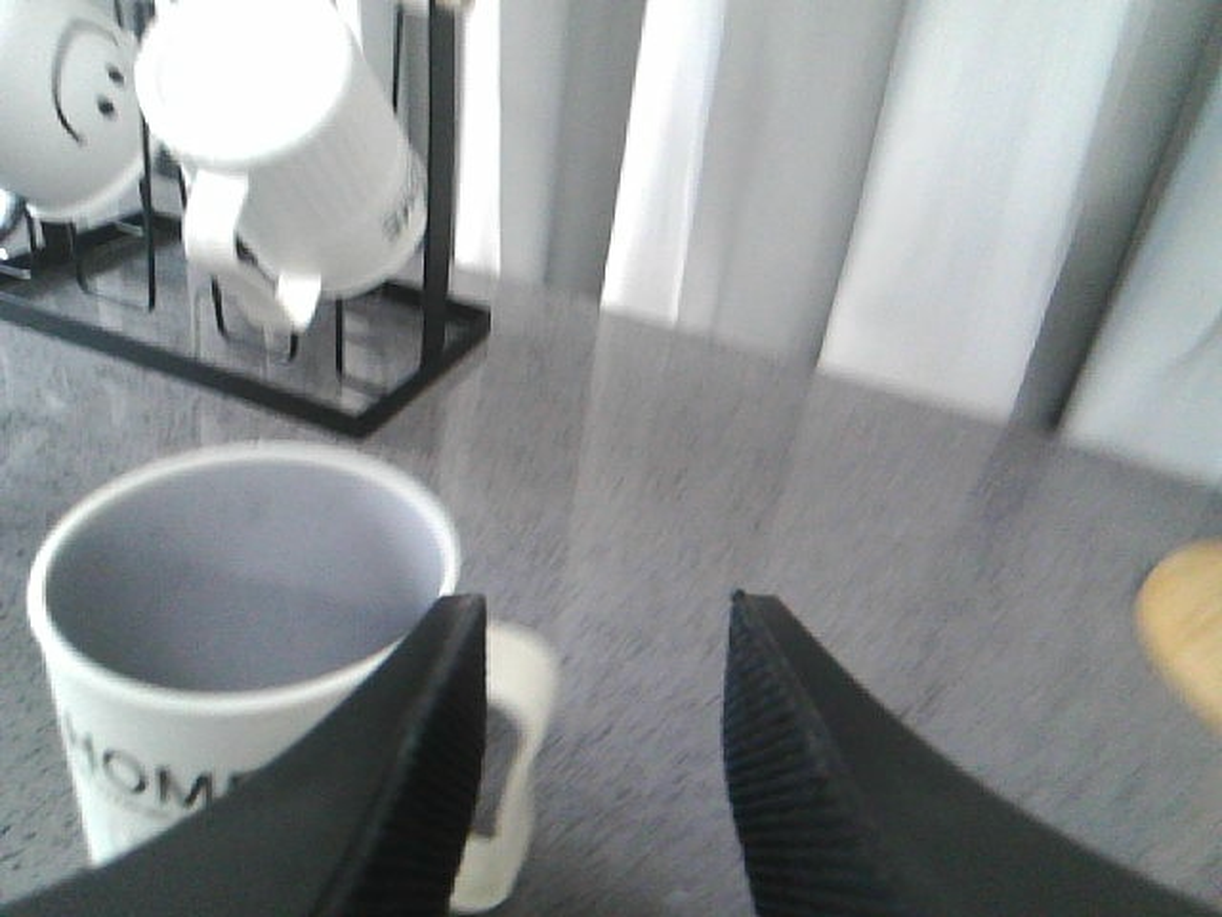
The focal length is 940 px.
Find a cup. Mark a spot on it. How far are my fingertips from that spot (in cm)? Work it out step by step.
Where the fingertips would meet: pixel (628, 694), depth ≈ 11.7 cm
Cup: pixel (260, 90), depth ≈ 32.6 cm
Ahead = object depth − fingertip depth = 32.6 − 11.7 = 20.9 cm
Right of the fingertips ≈ -12.1 cm
Down from the fingertips ≈ -15.1 cm
Total distance = √(ahead² + right² + down²) = √(20.9² + (-12.1)² + (-15.1)²) = 28.5 cm
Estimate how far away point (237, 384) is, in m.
0.429
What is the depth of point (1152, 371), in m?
0.480
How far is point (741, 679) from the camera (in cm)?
9.4
